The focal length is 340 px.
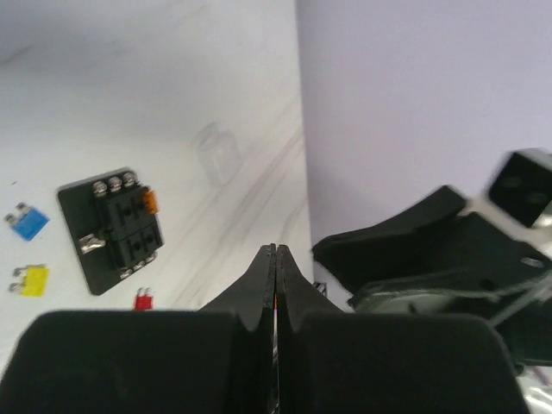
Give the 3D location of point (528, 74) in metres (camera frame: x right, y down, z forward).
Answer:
(0.455, -0.242, 0.603)

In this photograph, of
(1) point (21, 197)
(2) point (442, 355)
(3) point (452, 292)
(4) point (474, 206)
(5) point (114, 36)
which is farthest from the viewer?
(5) point (114, 36)

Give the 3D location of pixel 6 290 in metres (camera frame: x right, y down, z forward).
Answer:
(-0.166, 0.050, 0.206)

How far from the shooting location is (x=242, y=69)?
48.2cm

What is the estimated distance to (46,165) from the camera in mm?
228

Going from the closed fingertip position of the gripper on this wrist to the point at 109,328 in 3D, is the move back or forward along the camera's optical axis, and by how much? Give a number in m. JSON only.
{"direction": "back", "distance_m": 0.116}

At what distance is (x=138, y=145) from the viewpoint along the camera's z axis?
30.4 cm

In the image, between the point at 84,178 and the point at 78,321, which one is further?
the point at 84,178

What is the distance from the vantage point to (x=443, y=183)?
687 millimetres

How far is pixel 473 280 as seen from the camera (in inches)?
7.09

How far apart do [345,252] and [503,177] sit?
133mm

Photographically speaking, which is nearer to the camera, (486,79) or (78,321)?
(78,321)

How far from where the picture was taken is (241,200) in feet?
1.551

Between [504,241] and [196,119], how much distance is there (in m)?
0.314

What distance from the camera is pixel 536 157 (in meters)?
0.213

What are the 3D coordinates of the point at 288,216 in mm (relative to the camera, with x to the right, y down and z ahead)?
(23, 16, 633)

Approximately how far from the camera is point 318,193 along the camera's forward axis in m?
0.776

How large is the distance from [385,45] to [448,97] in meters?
0.166

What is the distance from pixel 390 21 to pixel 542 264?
637 millimetres

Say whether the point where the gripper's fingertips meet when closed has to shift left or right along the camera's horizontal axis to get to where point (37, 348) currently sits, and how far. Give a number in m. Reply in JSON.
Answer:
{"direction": "left", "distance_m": 0.017}

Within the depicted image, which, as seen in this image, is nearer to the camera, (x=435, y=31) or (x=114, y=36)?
(x=114, y=36)

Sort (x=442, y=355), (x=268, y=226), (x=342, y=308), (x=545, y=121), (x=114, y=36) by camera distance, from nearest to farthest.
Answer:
1. (x=442, y=355)
2. (x=114, y=36)
3. (x=268, y=226)
4. (x=545, y=121)
5. (x=342, y=308)

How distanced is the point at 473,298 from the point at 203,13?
1.323 ft

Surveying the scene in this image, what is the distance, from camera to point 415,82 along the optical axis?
26.48 inches

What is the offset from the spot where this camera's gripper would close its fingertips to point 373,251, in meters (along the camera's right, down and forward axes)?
(0.064, 0.007, 0.048)

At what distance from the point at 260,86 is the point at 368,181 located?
33.1cm

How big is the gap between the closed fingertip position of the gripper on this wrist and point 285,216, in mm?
470
